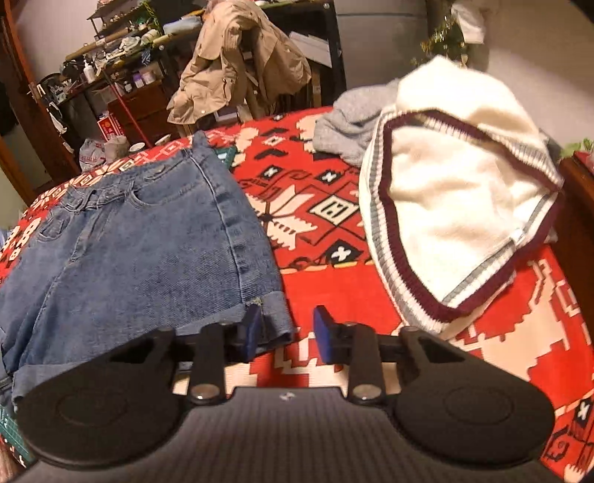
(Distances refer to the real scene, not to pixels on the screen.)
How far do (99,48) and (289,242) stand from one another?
218.3 centimetres

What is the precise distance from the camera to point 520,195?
11.6cm

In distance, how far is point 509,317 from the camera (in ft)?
0.436

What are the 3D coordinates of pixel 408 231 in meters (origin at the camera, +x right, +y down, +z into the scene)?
(0.067, -0.009, 0.146)

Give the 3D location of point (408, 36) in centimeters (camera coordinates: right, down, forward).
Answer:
(57.5, -102.5, 94.0)

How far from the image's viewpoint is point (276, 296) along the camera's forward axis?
176mm

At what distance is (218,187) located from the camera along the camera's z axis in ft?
0.888

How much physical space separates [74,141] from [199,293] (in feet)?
7.781

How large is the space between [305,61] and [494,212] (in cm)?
107.3

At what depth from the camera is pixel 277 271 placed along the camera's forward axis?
0.194m

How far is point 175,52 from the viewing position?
120.1 cm

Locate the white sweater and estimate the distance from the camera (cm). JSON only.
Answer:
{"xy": [456, 208], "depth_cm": 13.0}

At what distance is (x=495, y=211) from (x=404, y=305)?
7.6 cm

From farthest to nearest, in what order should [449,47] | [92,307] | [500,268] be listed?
1. [449,47]
2. [92,307]
3. [500,268]

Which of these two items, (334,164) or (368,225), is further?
(334,164)

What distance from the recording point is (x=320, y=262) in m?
0.197

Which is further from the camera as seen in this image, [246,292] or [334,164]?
[334,164]

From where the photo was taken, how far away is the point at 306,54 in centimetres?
115.1
